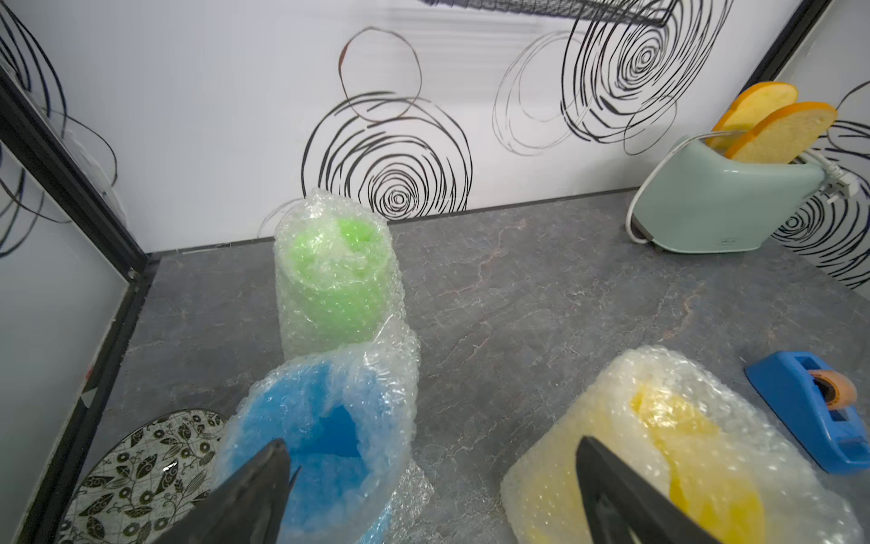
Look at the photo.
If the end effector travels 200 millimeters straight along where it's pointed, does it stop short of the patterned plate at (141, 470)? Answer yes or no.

No

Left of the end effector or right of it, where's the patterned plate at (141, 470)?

Left

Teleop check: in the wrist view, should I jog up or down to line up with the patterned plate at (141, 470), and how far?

161 millimeters down

